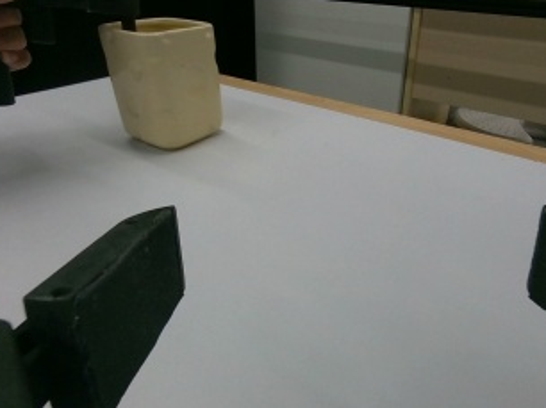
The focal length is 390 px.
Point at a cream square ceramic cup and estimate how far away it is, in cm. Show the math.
Pixel: (161, 56)
Endpoints: (115, 89), (218, 76)
Apparent span = √((218 - 115)² + (89 - 76)²) = 104 px
Actual span ≈ 9.6 cm
Depth = focal length · actual span / apparent span = 390 · 9.6 / 104 = 36.0 cm
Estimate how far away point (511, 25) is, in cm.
123.6
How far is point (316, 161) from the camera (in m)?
0.368
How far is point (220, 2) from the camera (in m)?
1.341
